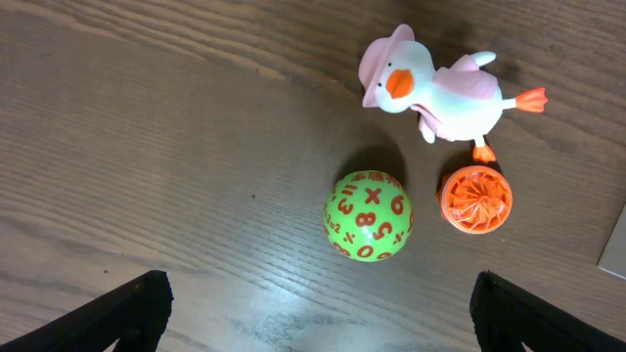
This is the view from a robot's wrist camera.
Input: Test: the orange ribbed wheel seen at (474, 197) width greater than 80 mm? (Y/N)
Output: N.
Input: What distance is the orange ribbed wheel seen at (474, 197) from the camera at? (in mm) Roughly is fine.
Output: 237
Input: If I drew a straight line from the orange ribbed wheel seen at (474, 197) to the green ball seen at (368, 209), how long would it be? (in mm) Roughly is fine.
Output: 91
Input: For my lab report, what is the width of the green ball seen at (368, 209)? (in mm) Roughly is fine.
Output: 60
